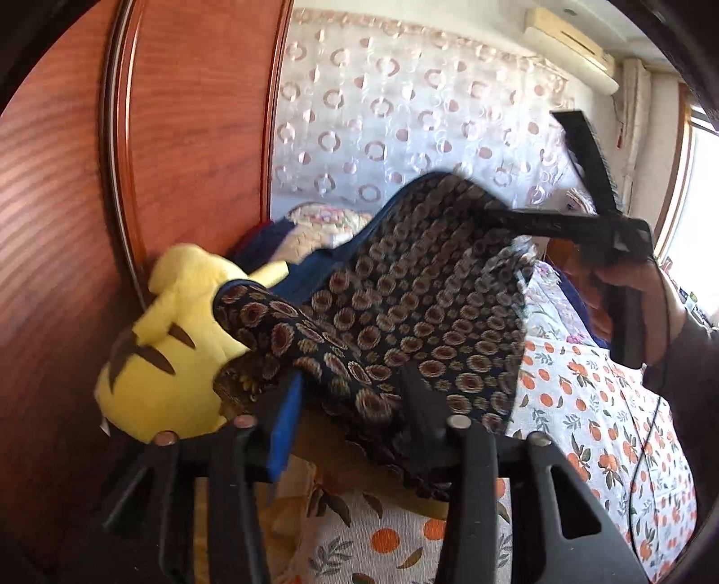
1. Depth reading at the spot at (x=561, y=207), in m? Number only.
1.64
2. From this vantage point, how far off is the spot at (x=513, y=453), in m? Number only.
0.07
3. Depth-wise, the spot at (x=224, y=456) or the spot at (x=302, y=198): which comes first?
spot at (x=224, y=456)
